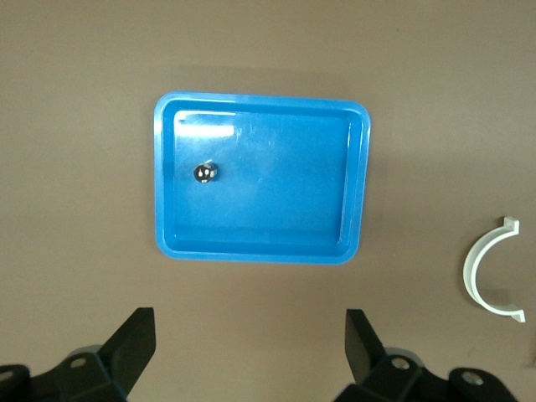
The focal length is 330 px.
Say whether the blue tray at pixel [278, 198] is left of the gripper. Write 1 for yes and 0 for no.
0

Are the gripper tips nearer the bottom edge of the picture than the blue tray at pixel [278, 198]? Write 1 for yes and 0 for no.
1

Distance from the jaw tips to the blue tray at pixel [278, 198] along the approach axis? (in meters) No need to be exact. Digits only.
0.39

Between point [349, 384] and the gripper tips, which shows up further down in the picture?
point [349, 384]

